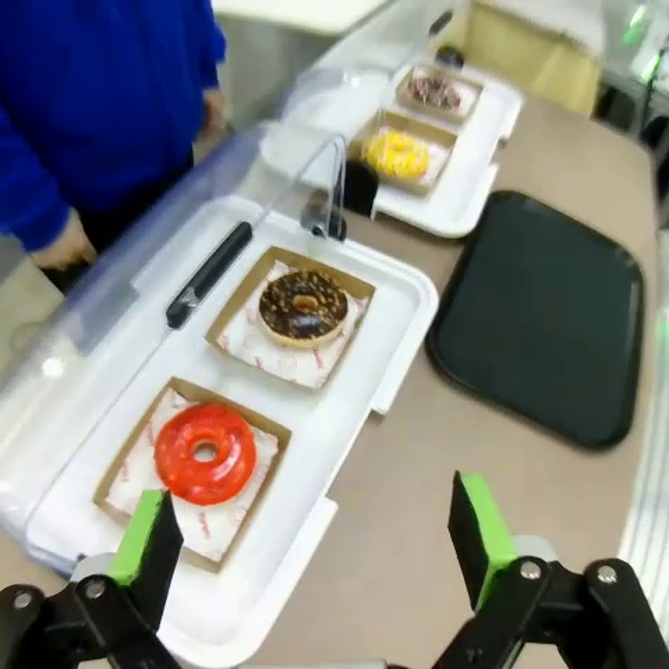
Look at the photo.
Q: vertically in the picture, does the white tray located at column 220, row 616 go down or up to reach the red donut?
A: up
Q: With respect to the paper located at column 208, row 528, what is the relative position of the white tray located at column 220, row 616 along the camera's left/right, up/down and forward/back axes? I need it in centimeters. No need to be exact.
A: right by 1 centimeter, down by 7 centimeters, back by 4 centimeters
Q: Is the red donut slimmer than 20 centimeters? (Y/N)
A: Y
